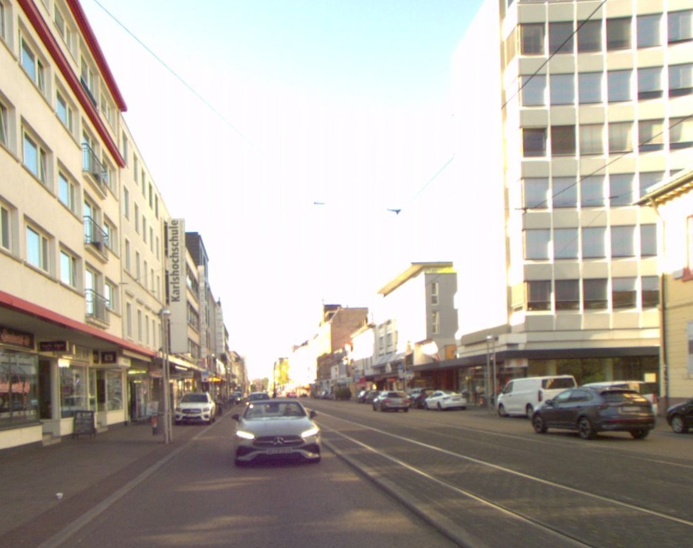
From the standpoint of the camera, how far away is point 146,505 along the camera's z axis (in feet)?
26.3

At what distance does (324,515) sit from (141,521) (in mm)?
2494

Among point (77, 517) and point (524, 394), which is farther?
point (524, 394)

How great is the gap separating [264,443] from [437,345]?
1870 inches

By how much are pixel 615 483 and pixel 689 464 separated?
4012 millimetres

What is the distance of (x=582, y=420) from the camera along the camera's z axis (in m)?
17.0

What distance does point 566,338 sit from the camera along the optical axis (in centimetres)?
3812

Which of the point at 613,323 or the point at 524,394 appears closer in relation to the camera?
the point at 524,394

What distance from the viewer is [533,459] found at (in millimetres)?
12150

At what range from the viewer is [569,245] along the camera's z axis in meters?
39.4

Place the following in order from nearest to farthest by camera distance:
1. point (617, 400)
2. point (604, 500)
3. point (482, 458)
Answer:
point (604, 500) < point (482, 458) < point (617, 400)

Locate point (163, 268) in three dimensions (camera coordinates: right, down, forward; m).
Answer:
(-13.20, -0.36, 40.58)

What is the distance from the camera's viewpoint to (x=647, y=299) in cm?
3906

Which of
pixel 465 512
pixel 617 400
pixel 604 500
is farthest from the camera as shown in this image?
pixel 617 400

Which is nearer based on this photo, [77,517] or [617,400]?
[77,517]

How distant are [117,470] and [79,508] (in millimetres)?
4409

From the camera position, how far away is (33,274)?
640 inches

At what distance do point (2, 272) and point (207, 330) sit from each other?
53.4 meters

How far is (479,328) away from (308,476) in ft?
116

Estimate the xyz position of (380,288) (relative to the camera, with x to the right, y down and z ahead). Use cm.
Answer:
(378, 235, 7855)

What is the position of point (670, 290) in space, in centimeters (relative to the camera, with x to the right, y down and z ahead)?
(1265, 94, 2539)

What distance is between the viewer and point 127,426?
26.1 m

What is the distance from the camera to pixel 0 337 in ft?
43.5
